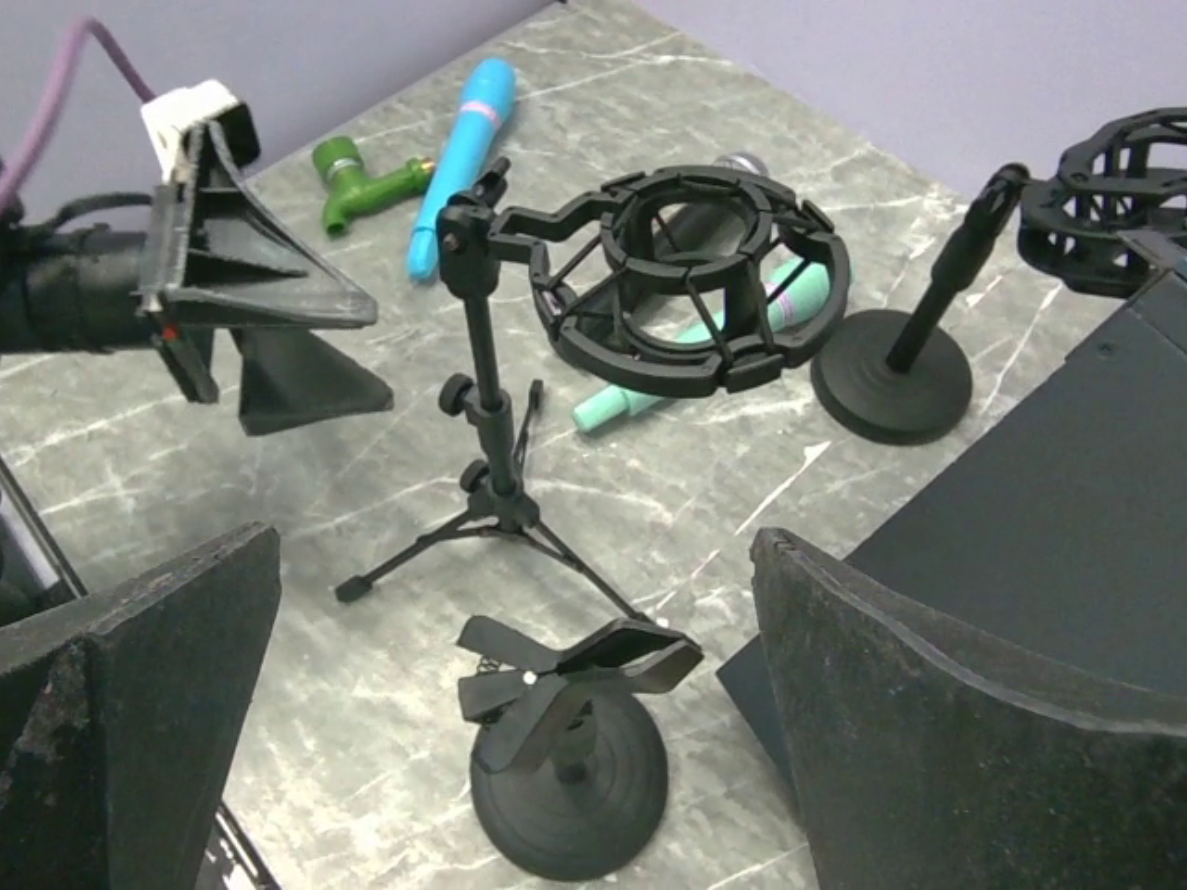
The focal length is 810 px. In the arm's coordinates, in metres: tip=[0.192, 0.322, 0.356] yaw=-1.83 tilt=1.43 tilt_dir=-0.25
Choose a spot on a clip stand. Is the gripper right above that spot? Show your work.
Clip stand: at (607, 777)
Where the gripper would land: (545, 704)
Gap right in the picture ≈ 0.023 m
Gap up in the picture ≈ 0.012 m, after correcting for the viewing angle (in raw pixels, the point is below the landing spot)
Picture right, in the arm's axes = (cos(yaw), sin(yaw)) = (cos(-1.83), sin(-1.83)) = (-0.256, -0.967)
Picture up, in the arm's axes = (-sin(yaw), cos(yaw)) = (0.967, -0.256)
Move = gap right × picture right + gap up × picture up = 0.023 × (-0.256, -0.967) + 0.012 × (0.967, -0.256) = (0.006, -0.025) m
Goal = tip + move = (0.192, 0.322) + (0.006, -0.025) = (0.198, 0.297) m
Length of the move = √(0.006² + (-0.025)²) = 0.026 m
Lined up (within 0.02 m)? 0.026 ≥ 0.02, so no
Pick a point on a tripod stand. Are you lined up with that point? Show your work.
Tripod stand: at (497, 514)
Where the gripper would land: (545, 704)
Gap right in the picture ≈ -0.038 m
Gap up in the picture ≈ 0.155 m
Picture right, in the arm's axes = (cos(yaw), sin(yaw)) = (cos(-1.83), sin(-1.83)) = (-0.256, -0.967)
Picture up, in the arm's axes = (-sin(yaw), cos(yaw)) = (0.967, -0.256)
Move = gap right × picture right + gap up × picture up = -0.038 × (-0.256, -0.967) + 0.155 × (0.967, -0.256) = (0.160, -0.003) m
Goal = tip + move = (0.192, 0.322) + (0.160, -0.003) = (0.352, 0.319) m
Length of the move = √(0.160² + (-0.003)²) = 0.160 m
Lined up (within 0.02 m)? 0.160 ≥ 0.02, so no
